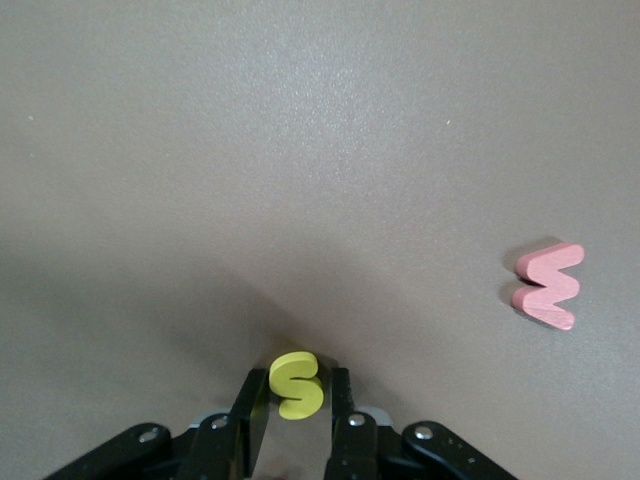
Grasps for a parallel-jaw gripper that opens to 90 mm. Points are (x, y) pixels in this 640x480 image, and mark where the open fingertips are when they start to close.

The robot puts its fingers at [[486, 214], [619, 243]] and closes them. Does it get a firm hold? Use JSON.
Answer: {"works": false, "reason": "slips"}

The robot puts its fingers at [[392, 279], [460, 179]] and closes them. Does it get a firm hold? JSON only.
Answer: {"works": false, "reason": "misses"}

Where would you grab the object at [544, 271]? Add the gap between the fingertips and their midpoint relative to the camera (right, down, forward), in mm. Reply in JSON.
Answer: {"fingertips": [[489, 283], [592, 284]], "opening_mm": 46, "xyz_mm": [91, 16, 160]}

